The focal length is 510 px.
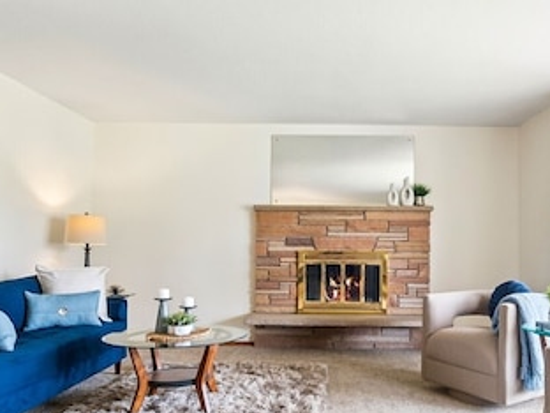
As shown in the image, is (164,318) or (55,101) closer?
(164,318)

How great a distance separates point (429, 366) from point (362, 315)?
67.0 inches

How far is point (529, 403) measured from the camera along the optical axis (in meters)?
3.26

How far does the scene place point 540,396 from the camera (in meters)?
3.32

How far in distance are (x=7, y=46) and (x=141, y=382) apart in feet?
8.10

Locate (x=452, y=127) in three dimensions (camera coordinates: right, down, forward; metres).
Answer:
(2.02, -0.88, 5.64)

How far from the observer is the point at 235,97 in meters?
4.87

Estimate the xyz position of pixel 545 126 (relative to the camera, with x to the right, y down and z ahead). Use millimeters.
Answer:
(2673, -787, 4806)

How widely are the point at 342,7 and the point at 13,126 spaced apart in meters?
3.11

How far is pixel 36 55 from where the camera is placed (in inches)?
158

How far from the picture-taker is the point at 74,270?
14.6 ft

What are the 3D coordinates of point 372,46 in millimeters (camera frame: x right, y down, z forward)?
(681, -1074, 3489)

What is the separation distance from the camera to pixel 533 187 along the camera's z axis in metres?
5.04

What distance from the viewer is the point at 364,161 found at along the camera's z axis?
5.67m

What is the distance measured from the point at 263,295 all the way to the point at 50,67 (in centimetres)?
292

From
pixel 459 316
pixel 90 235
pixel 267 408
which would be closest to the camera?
pixel 267 408

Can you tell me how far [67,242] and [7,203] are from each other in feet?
2.32

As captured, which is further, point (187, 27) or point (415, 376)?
point (415, 376)

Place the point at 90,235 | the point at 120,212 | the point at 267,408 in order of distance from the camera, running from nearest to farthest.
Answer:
1. the point at 267,408
2. the point at 90,235
3. the point at 120,212

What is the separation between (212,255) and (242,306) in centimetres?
66

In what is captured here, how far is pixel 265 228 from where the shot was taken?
224 inches

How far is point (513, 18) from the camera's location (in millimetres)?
2896

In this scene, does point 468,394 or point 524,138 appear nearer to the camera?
point 468,394
